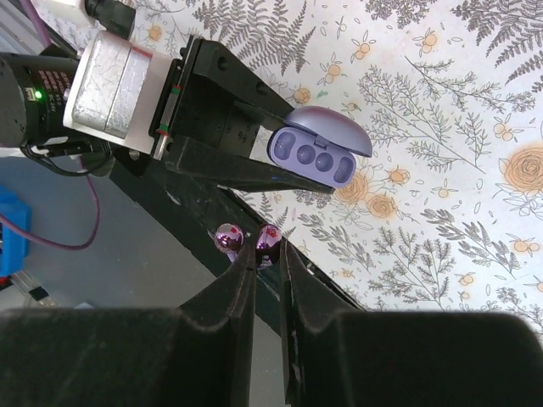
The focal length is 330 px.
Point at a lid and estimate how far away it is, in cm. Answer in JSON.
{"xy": [323, 122], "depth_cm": 20.2}
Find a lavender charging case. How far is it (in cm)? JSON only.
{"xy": [316, 144], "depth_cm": 22.6}
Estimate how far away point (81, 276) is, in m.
0.660
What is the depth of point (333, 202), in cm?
39.7
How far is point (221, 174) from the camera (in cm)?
21.4
